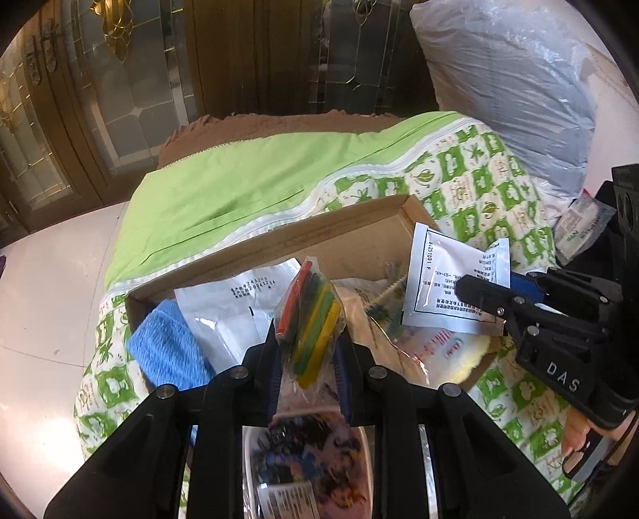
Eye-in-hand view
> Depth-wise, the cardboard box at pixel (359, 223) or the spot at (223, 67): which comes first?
The cardboard box at pixel (359, 223).
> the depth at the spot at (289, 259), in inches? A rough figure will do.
Approx. 9 inches.
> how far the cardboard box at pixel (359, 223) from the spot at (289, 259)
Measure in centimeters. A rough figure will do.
Approx. 8 centimeters.
